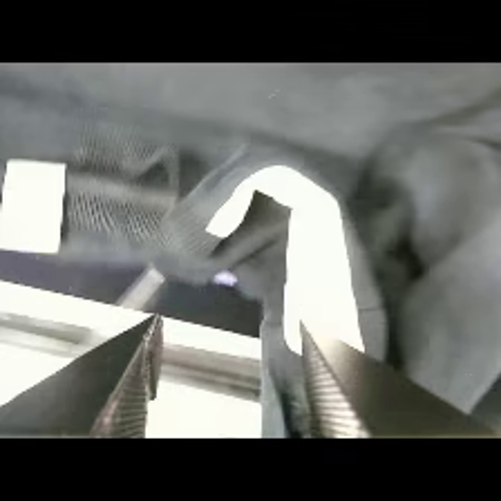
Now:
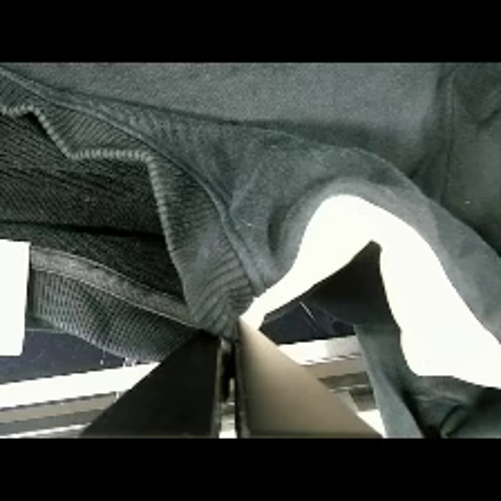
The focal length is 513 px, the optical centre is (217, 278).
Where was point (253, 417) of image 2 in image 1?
on the gripper
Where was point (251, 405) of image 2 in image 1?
on the gripper
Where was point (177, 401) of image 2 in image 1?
on the gripper
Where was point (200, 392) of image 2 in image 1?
on the gripper
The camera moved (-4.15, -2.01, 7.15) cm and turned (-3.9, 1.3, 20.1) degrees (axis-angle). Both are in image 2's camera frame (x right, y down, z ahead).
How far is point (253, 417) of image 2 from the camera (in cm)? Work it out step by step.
Same point in image 1: it moves with the camera, so can't triangulate
Depth ≈ 10.0 cm
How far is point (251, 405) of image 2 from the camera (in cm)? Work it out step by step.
Same point in image 1: it moves with the camera, so can't triangulate
Depth ≈ 10.5 cm
